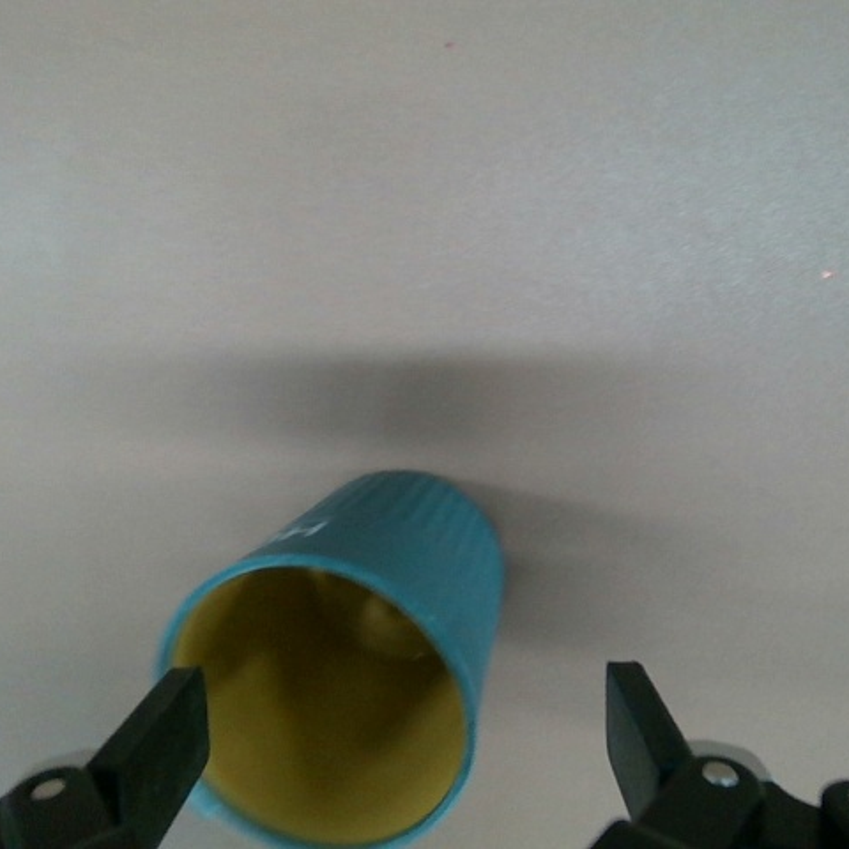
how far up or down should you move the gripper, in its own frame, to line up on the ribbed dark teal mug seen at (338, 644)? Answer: Down 3.1 cm
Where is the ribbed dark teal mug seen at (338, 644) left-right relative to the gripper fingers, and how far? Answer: Left 3.0 cm
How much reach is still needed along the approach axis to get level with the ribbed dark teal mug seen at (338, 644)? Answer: Approx. 8.7 cm
